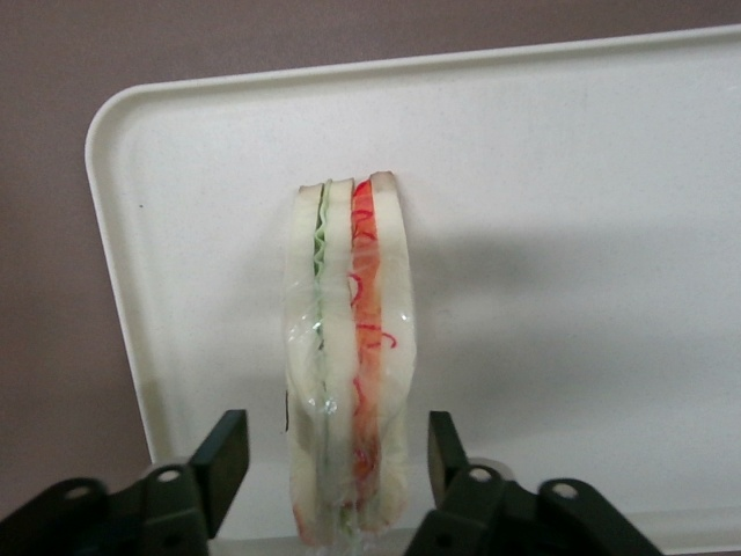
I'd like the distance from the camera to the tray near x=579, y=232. 22.2 centimeters.
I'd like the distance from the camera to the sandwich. 16.0 centimeters.
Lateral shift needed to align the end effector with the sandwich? Right 0.3 centimeters.
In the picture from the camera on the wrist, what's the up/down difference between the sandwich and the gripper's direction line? Up 3.0 centimeters.
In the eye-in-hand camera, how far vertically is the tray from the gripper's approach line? Up 6.7 centimeters.
